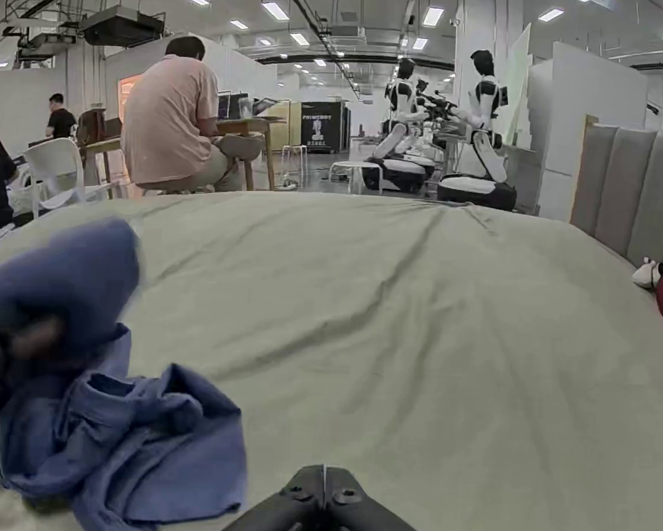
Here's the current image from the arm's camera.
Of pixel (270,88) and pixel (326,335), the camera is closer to pixel (326,335).
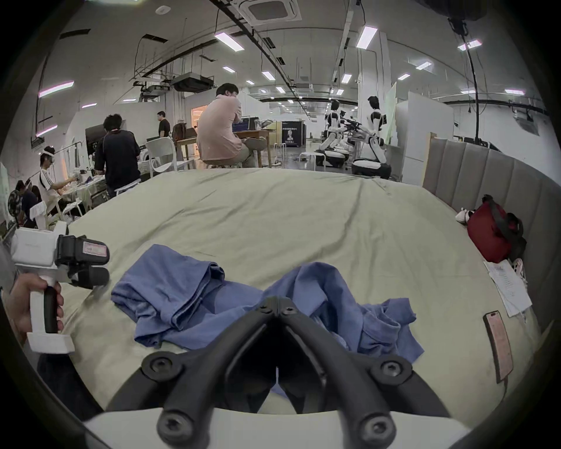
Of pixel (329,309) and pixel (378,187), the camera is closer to pixel (329,309).
